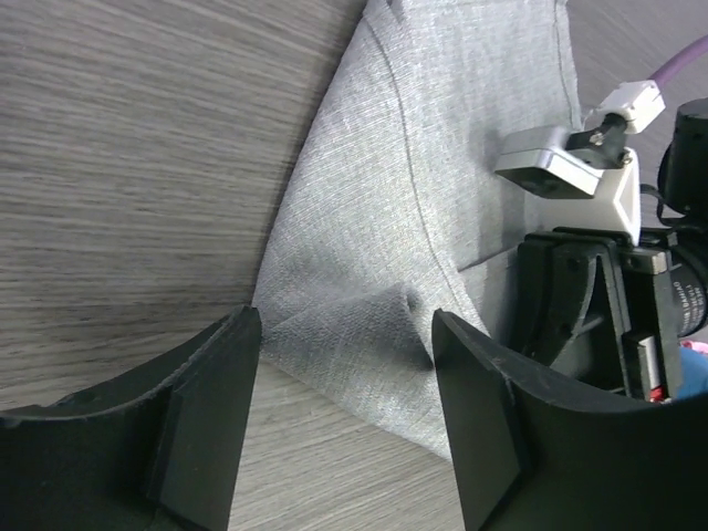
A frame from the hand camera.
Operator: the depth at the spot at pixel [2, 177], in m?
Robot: About 0.116 m
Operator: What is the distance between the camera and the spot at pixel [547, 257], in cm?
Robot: About 22.8 cm
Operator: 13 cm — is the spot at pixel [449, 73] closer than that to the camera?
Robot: No
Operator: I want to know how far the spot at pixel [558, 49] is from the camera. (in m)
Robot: About 0.301 m
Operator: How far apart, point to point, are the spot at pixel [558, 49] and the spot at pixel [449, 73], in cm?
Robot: About 12.9 cm
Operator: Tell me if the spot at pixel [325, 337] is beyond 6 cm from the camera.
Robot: Yes
